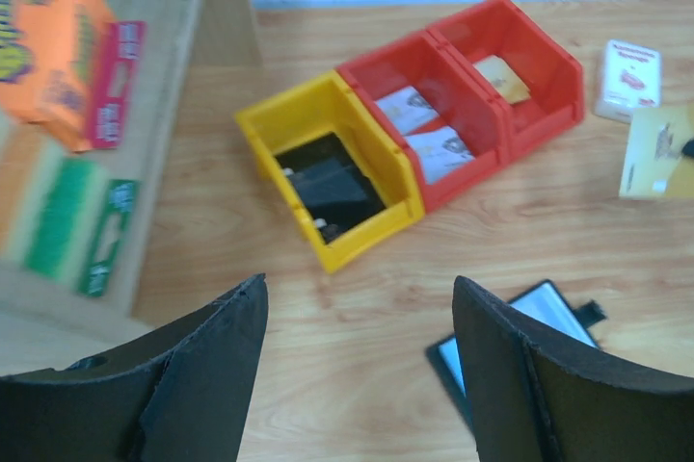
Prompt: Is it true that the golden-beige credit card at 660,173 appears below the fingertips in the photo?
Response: No.

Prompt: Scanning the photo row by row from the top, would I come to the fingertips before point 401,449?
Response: Yes.

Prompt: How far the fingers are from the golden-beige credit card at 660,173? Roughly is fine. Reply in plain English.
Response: Measured at the fingertips, my distance to the golden-beige credit card at 660,173 is 311 millimetres.

